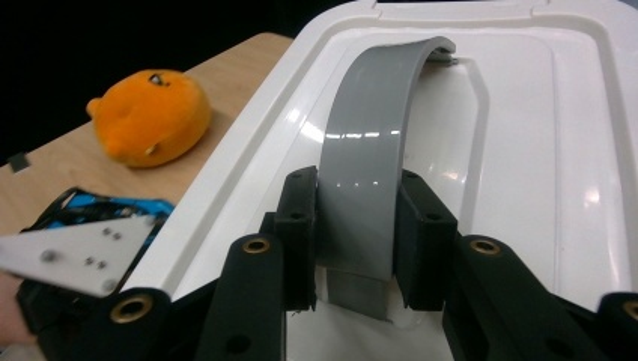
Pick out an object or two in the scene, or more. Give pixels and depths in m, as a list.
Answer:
- lid (542, 151): 0.132 m
- handle (372, 136): 0.093 m

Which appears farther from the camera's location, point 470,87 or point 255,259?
point 470,87

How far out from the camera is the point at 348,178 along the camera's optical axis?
9.3cm

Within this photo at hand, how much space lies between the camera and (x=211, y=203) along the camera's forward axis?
14.1 cm

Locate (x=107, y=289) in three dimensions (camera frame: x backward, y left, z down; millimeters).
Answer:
(-205, 133, 69)

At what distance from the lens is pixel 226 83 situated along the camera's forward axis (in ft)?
1.946

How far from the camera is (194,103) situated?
423 mm

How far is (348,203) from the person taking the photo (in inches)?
3.63

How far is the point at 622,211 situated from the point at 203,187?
0.156m

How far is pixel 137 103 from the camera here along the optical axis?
1.285 feet

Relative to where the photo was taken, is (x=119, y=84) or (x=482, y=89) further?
(x=119, y=84)

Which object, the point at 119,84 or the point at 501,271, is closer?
the point at 501,271

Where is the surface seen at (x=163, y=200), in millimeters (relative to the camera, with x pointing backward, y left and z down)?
(-365, 173, 23)

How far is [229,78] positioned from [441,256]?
23.60 inches

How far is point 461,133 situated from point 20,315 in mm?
281

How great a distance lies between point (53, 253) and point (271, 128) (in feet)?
0.497

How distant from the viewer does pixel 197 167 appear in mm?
436

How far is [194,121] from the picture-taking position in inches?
16.75
